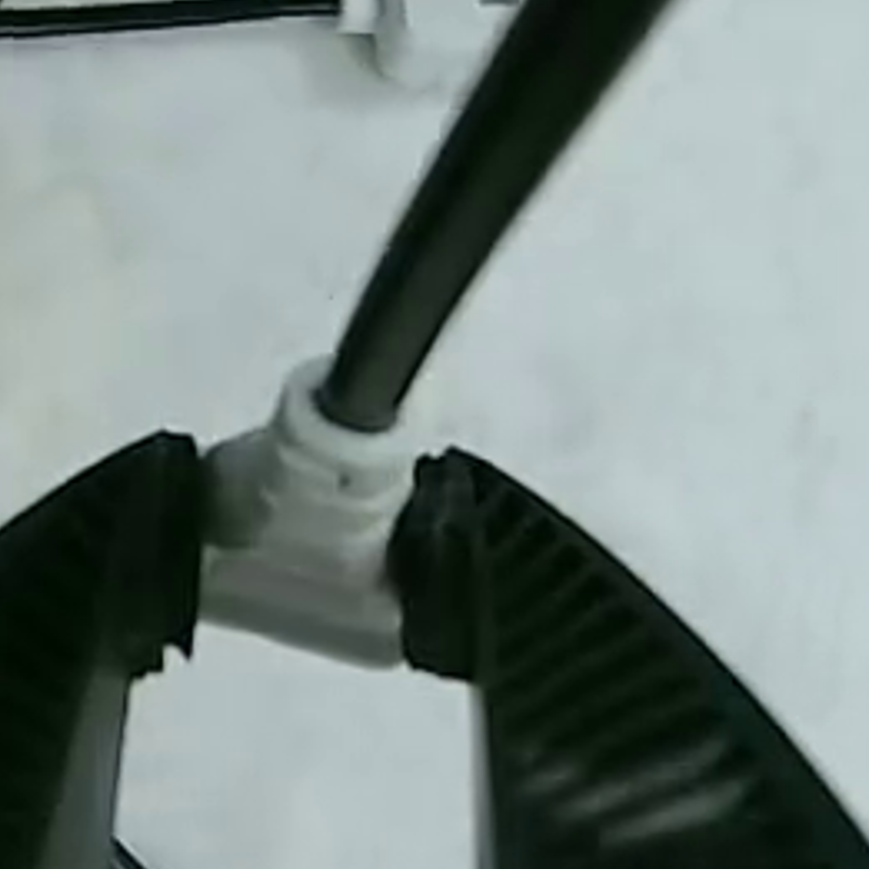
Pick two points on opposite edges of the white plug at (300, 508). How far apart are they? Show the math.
Actual span: about 1.6 cm
Edges: (210, 501), (396, 516)
Span in the image = sqrt((396 - 210)^2 + (516 - 501)^2) = 187 px
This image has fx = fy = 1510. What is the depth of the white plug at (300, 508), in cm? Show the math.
Distance = focal length * actual span / span in the image = 1510 * 1.6 / 187 = 12.9 cm
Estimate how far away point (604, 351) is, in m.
0.265
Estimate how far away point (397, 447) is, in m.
0.121
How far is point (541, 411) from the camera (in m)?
0.259
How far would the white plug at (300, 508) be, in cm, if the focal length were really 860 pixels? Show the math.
Distance = focal length * actual span / span in the image = 860 * 1.6 / 187 = 7.4 cm
